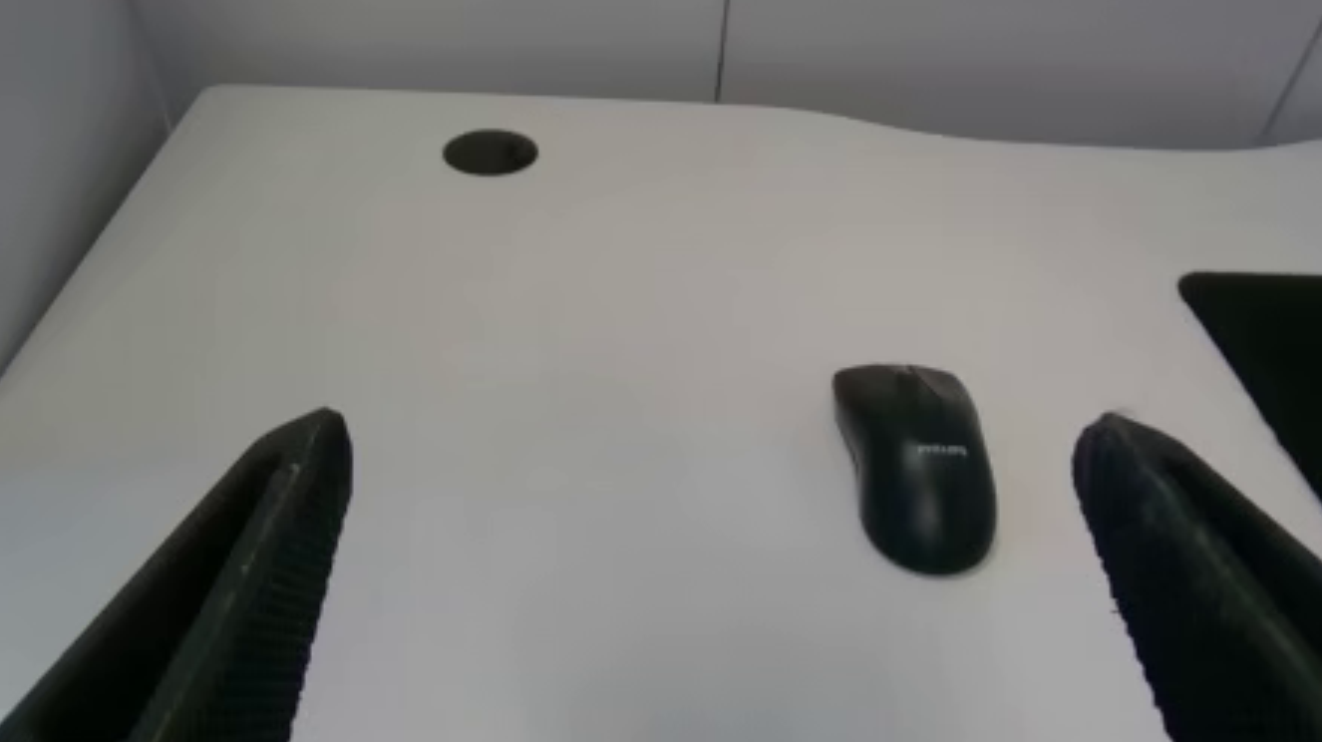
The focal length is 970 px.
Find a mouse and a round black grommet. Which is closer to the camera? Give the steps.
Mouse: at (913, 465), depth ≈ 38.5 cm
Round black grommet: at (489, 151), depth ≈ 60.3 cm
Depths: 38.5 < 60.3
Closer: mouse
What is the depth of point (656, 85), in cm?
69.2
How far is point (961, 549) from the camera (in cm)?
38.0
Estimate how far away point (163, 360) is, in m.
0.450
